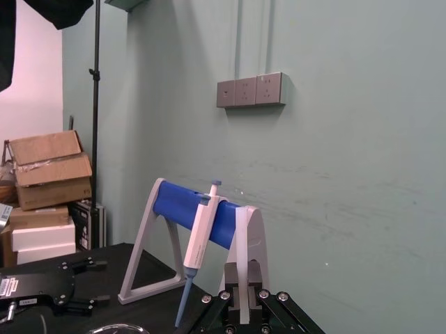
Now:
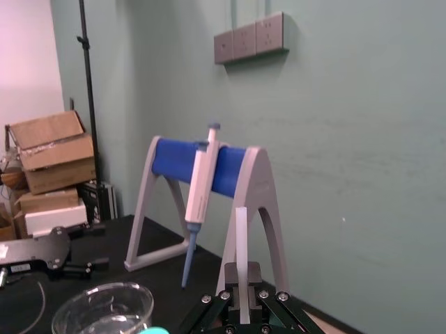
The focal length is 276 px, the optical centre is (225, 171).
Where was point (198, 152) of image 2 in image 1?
[200, 205]
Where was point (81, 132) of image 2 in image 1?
[78, 152]
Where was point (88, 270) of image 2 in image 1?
[90, 307]
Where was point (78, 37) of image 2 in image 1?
[90, 70]
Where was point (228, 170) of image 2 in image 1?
[226, 223]
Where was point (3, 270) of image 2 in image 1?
[13, 304]
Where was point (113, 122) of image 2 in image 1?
[112, 146]
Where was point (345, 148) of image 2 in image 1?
[330, 199]
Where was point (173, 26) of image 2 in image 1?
[180, 66]
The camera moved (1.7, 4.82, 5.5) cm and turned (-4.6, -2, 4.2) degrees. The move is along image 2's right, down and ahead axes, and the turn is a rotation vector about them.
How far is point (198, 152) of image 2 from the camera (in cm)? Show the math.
In image 1: (200, 205)
Lens distortion: small
Corrected for the turn = (200, 205) rotated by (4.6, 2, -4.2) degrees = (212, 184)
Disparity in y = 184 - 152 = 32 px
Pixels from centre = 184 - 171 = 13 px
Depth = (focal length * move down - pixels from centre * move ahead) / disparity = (276 * 4.82 - 13 * 5.5) / 32 = (1330.32 - 71.5) / 32 = 1258.82 / 32 = 39.3 cm
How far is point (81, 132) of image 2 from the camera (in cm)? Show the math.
In image 1: (78, 152)
Lens distortion: small
Corrected for the turn = (78, 152) rotated by (4.6, 2, -4.2) degrees = (87, 141)
Disparity in y = 141 - 132 = 9 px, too small to triangulate
Depth ≈ 169.7 cm
